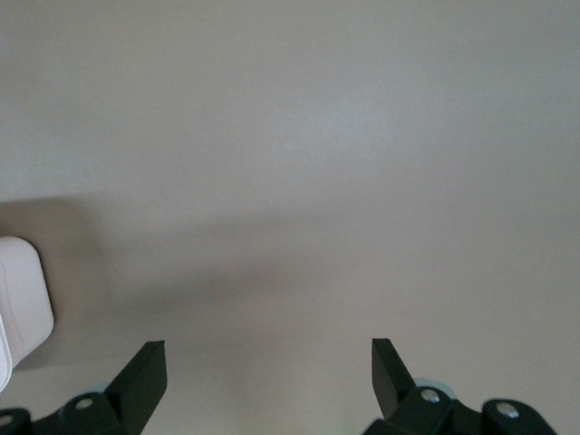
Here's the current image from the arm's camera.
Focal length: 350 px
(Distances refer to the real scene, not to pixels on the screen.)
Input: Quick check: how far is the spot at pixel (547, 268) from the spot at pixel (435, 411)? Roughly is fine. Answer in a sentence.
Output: Measured in 3D, the distance from the spot at pixel (547, 268) to the spot at pixel (435, 411) is 64cm.
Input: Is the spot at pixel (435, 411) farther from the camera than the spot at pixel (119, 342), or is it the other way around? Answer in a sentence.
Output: For the spot at pixel (435, 411) versus the spot at pixel (119, 342), the deeper object is the spot at pixel (119, 342).
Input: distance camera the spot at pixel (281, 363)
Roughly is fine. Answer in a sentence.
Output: The spot at pixel (281, 363) sits 63cm from the camera.
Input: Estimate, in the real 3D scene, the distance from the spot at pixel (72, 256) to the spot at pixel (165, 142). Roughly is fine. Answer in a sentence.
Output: As the crow flies, the spot at pixel (72, 256) to the spot at pixel (165, 142) is 26cm.
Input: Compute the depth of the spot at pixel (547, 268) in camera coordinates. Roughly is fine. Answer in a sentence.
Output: The spot at pixel (547, 268) is at a depth of 60cm.
